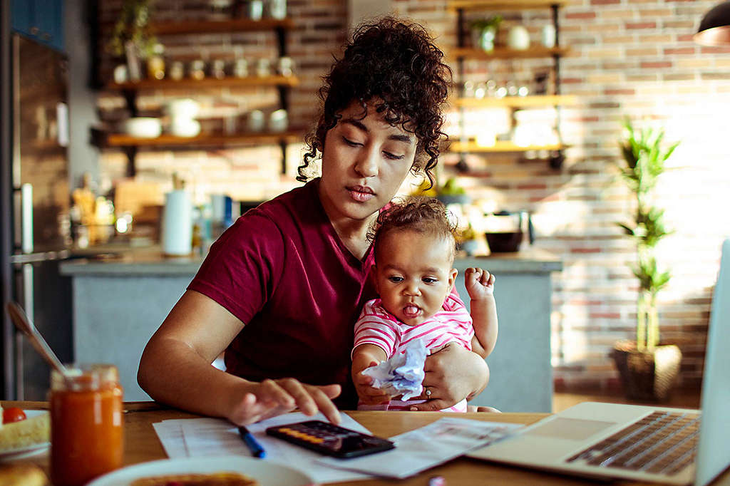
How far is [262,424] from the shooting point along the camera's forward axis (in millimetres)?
1036

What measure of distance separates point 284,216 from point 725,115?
4.17 metres

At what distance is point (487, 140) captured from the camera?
4.63 m

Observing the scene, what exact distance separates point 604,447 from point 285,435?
0.43m

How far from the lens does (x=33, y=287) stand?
147 inches

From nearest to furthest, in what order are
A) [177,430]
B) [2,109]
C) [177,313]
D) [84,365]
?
[84,365] < [177,430] < [177,313] < [2,109]

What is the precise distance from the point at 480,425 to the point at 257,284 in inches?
22.0

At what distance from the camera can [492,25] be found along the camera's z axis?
4590mm

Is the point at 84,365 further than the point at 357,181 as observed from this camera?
No

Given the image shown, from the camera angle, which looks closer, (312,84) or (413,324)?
(413,324)

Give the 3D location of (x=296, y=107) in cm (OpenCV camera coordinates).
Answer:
(-51, -102, 504)

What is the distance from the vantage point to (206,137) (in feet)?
15.9

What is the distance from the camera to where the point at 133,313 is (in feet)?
9.59

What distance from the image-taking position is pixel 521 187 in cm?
479

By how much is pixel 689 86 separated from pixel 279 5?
9.59 feet

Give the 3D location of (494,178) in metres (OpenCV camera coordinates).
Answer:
(0.92, -0.46, 4.81)

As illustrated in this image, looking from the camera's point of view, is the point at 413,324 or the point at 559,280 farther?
the point at 559,280

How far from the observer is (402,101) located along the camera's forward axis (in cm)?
147

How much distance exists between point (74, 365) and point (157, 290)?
2194 mm

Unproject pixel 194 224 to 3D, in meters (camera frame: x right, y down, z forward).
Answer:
(-0.92, -0.10, 3.63)

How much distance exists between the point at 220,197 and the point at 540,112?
2282 mm

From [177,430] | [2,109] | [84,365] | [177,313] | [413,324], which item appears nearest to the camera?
[84,365]

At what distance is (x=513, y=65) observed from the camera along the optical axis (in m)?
4.81
